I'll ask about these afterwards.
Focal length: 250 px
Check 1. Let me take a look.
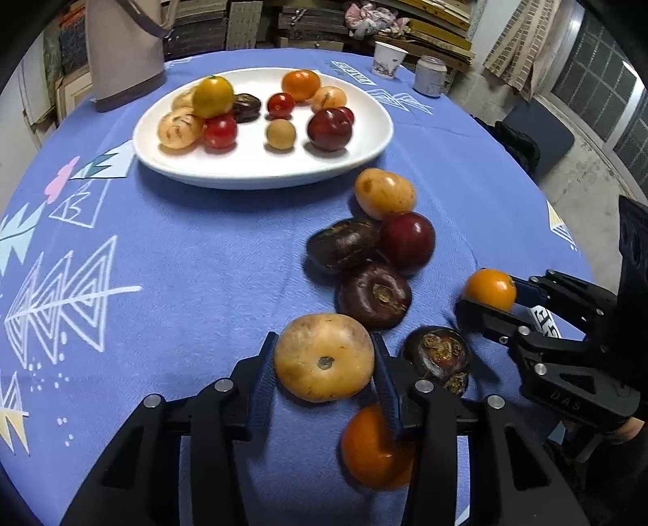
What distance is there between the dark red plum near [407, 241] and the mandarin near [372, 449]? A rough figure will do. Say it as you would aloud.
eleven centimetres
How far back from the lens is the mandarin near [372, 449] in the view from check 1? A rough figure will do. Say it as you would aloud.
eight centimetres
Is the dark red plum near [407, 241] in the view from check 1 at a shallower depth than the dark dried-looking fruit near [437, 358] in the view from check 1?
no
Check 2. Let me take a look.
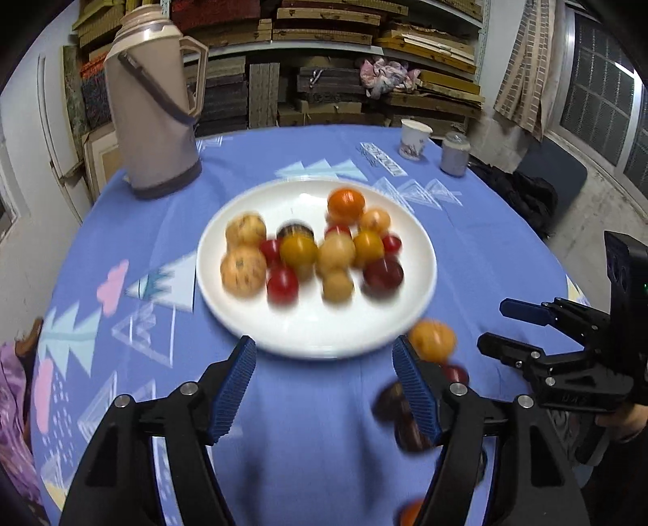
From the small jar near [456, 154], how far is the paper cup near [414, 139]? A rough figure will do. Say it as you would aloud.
ten centimetres
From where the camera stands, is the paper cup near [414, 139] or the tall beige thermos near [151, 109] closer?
the tall beige thermos
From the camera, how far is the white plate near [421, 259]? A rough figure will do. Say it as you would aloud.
twenty-seven centimetres
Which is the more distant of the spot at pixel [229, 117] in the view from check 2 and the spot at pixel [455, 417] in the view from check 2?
the spot at pixel [229, 117] in the view from check 2
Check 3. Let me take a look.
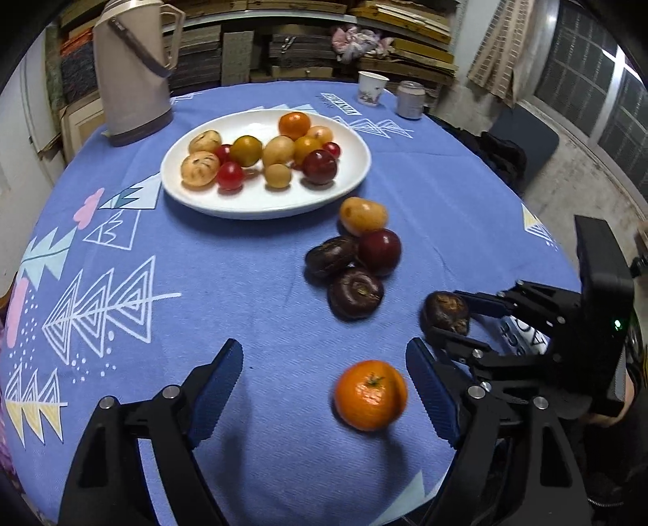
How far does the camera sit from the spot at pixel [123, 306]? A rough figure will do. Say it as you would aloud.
seventeen centimetres
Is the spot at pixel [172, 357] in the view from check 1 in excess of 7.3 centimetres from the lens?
yes
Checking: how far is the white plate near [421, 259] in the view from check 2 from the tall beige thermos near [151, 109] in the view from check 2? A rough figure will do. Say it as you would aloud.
forty-five centimetres
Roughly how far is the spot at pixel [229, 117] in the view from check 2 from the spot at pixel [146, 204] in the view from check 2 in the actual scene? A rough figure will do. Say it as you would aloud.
one hundred six centimetres
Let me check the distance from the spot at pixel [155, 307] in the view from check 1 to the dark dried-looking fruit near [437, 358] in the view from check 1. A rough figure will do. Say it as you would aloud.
sixteen centimetres
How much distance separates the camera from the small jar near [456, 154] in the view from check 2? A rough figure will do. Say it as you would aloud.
forty-four centimetres
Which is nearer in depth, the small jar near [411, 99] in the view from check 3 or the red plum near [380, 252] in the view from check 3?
the red plum
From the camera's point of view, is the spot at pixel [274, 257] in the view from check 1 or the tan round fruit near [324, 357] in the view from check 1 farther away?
the spot at pixel [274, 257] in the view from check 1
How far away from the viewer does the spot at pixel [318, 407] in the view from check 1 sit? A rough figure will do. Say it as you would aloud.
twelve centimetres
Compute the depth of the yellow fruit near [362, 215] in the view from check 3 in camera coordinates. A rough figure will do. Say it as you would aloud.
twenty-two centimetres
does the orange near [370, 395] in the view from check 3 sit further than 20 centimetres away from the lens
no
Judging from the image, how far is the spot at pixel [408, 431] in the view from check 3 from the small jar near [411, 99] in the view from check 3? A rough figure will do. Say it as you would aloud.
sixty-one centimetres
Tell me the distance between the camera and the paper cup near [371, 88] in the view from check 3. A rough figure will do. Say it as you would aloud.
forty-six centimetres
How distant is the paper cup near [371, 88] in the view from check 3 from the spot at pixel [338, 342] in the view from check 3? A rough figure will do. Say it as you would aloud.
fifty-eight centimetres
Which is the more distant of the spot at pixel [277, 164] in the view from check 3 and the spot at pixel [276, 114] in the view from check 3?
the spot at pixel [276, 114] in the view from check 3
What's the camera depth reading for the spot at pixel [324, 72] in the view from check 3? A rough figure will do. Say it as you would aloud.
one hundred ten centimetres
